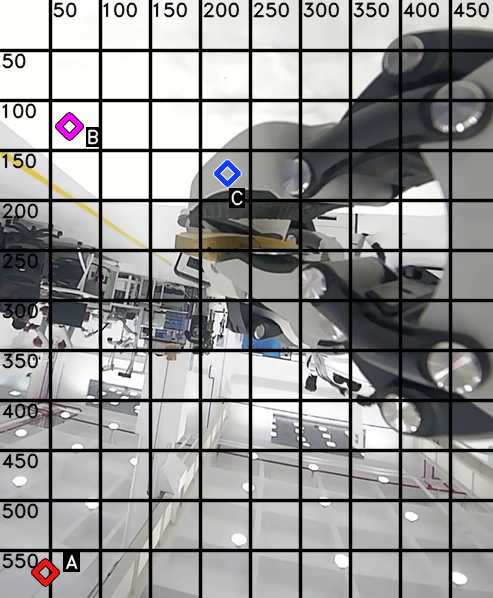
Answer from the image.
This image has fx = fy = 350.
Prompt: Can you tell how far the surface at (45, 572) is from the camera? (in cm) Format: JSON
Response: {"answer_cm": 330.9}

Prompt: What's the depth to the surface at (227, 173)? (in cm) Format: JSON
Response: {"answer_cm": 10.0}

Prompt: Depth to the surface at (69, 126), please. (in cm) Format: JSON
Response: {"answer_cm": 36.3}

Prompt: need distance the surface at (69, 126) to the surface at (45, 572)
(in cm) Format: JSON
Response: {"answer_cm": 439.1}

